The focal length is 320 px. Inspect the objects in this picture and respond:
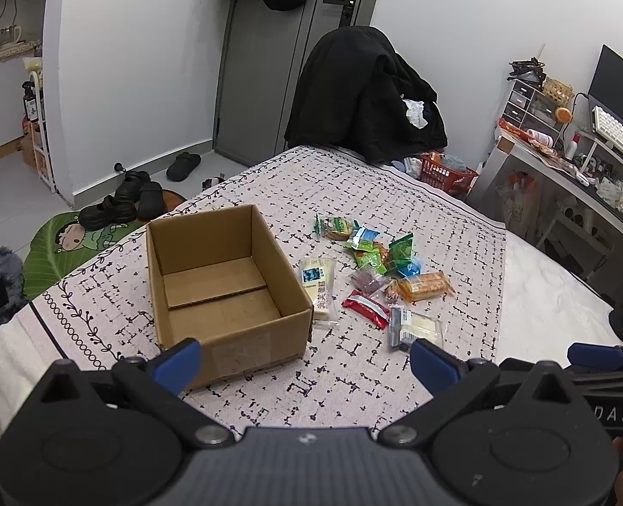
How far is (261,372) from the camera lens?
1.141 feet

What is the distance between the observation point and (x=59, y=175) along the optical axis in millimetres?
1100

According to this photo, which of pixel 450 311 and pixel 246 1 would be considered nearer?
pixel 450 311

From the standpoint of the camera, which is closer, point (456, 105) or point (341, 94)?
point (341, 94)

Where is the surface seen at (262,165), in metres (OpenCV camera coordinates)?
(-0.113, -0.207, 0.725)

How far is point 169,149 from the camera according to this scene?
150.5 cm

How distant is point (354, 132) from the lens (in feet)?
2.650

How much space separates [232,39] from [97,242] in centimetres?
121.0

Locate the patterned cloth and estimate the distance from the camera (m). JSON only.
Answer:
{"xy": [344, 377], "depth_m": 0.352}

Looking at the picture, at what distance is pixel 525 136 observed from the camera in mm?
754

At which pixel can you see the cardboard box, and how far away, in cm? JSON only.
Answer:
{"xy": [224, 296], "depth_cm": 41.5}

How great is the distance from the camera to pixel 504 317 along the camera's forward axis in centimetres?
48.4

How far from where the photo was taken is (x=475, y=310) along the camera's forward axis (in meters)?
0.478

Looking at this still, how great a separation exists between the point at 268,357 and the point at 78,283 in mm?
299

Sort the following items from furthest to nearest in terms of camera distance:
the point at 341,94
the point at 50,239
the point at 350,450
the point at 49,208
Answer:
the point at 49,208
the point at 50,239
the point at 341,94
the point at 350,450

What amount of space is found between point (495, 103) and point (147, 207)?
4.655ft

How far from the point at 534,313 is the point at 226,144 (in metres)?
1.705

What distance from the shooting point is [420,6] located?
901mm

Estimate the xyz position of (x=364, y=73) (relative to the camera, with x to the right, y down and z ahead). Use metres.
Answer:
(0.135, -0.458, 0.716)
